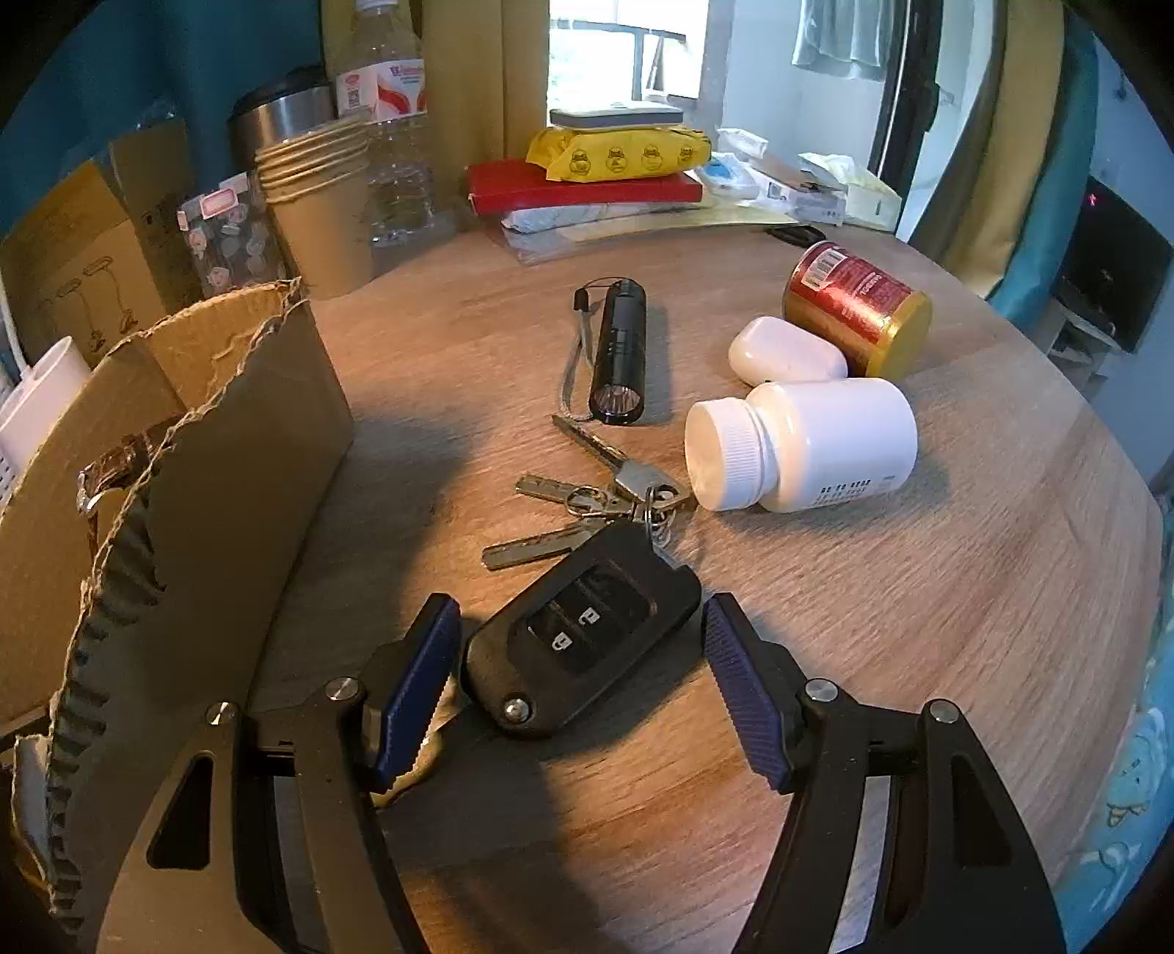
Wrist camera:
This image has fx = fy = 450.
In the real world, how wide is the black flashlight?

2.0 cm

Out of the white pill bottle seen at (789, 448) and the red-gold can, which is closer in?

The white pill bottle

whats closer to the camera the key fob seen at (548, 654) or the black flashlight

The key fob

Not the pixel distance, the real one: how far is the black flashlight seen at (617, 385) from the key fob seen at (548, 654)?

10.2 cm

